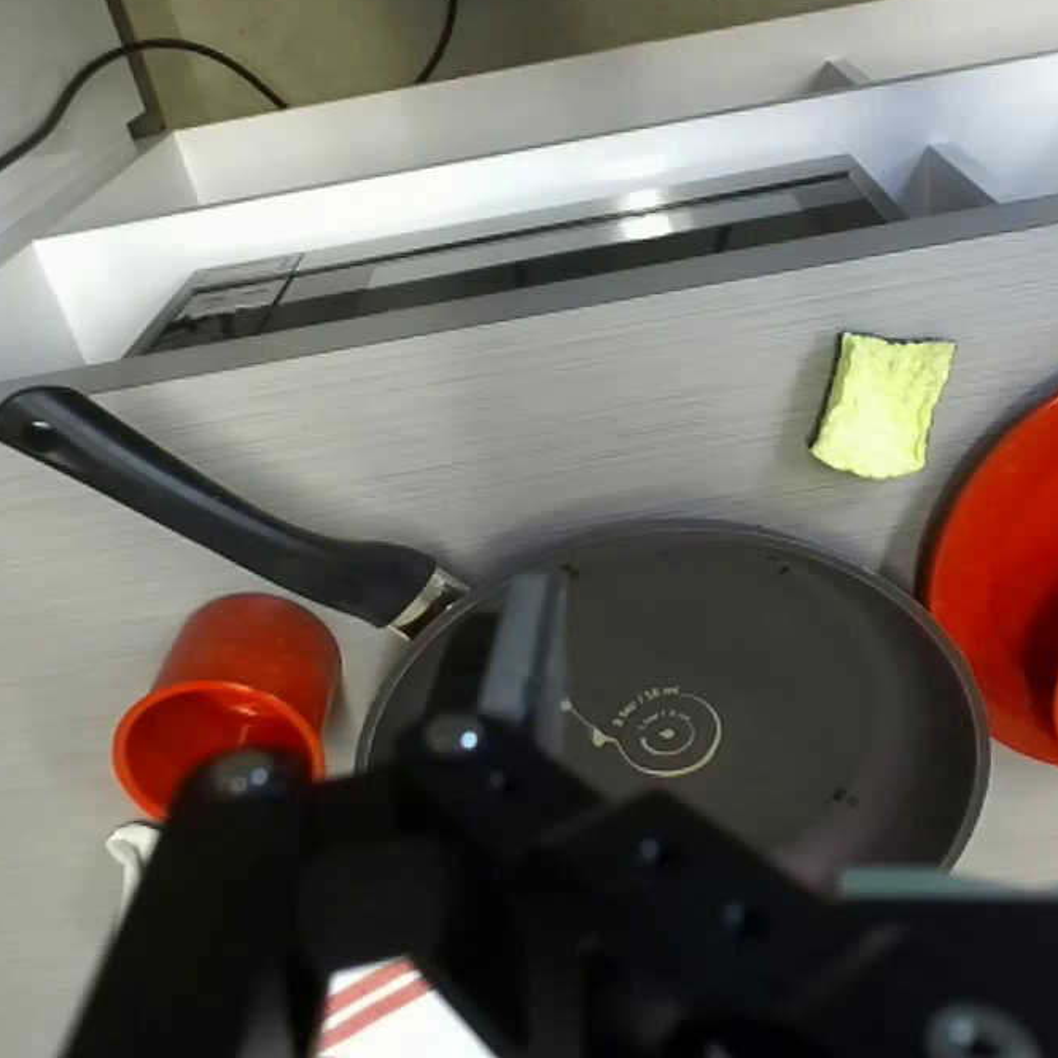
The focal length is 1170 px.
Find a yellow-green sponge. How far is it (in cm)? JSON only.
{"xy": [883, 406], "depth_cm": 53.0}
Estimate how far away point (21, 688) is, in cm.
60.1
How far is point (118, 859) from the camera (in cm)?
65.4
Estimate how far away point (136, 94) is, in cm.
125.8
